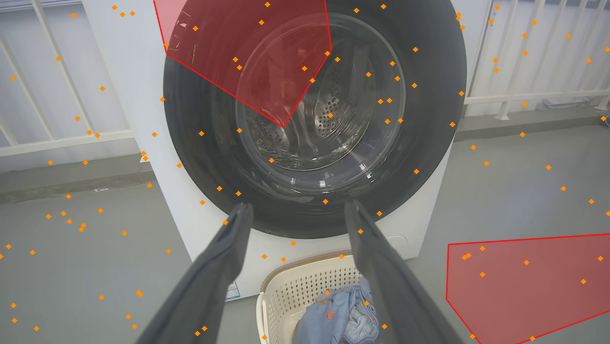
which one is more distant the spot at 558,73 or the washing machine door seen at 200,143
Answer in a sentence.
Of the pair the spot at 558,73 and the washing machine door seen at 200,143, the one farther out is the spot at 558,73.
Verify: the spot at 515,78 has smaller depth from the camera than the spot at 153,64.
No.
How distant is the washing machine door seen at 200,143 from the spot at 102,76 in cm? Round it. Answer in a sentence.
Between the spot at 102,76 and the washing machine door seen at 200,143, the distance is 96 cm.
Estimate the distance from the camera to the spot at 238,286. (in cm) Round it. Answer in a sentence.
The estimated depth of the spot at 238,286 from the camera is 56 cm.
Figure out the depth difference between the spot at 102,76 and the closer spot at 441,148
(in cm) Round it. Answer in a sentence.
Depth-wise, the spot at 102,76 exceeds the spot at 441,148 by 52 cm.
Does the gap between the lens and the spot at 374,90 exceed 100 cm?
No.
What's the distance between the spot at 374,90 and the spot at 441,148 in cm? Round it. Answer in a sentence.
As the crow flies, the spot at 374,90 to the spot at 441,148 is 17 cm.
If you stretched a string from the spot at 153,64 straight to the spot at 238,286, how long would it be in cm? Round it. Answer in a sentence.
distance from the spot at 153,64 to the spot at 238,286 is roughly 49 cm
